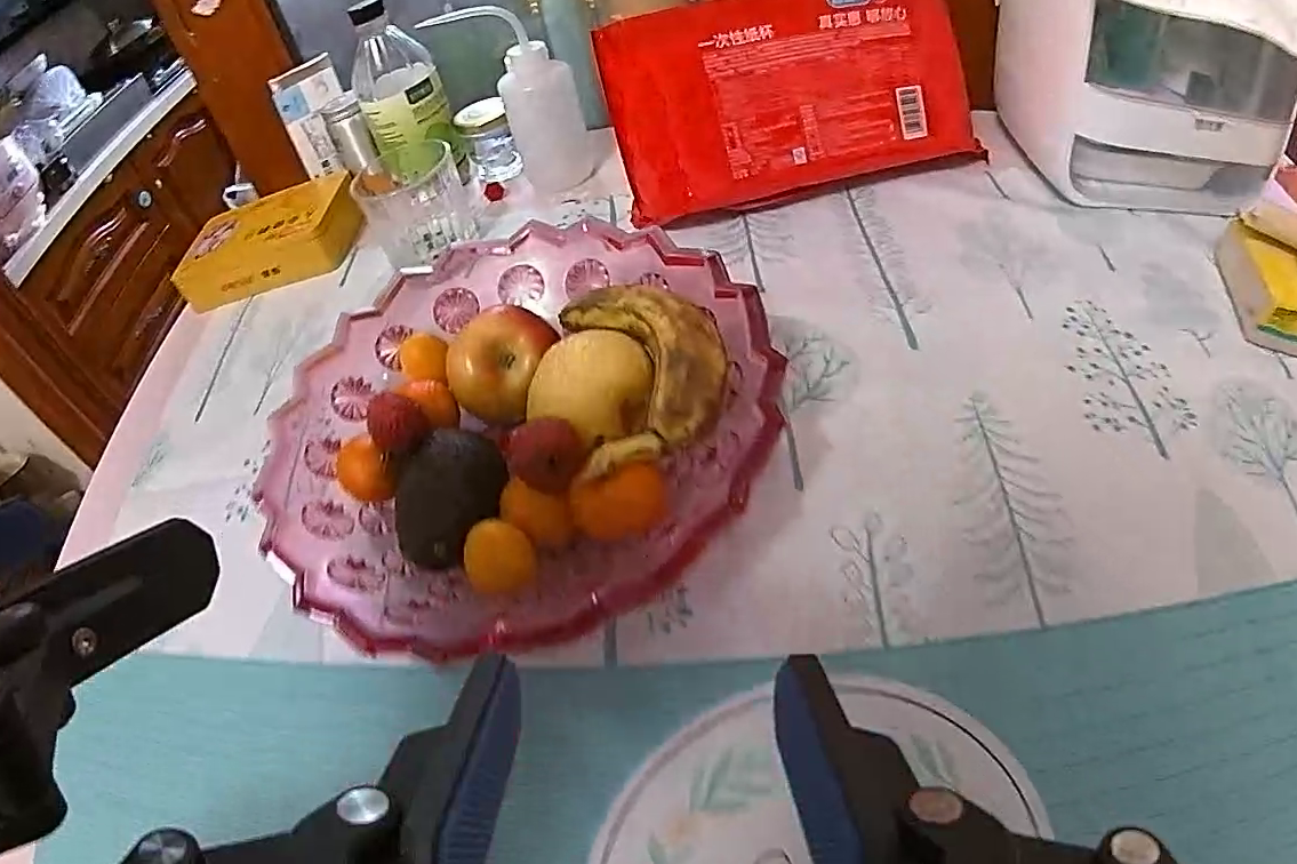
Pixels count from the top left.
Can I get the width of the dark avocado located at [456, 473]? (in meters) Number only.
0.051
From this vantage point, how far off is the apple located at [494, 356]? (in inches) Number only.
14.4
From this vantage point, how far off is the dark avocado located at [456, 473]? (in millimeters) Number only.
328
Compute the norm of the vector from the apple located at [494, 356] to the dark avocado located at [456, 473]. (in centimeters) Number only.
7.4
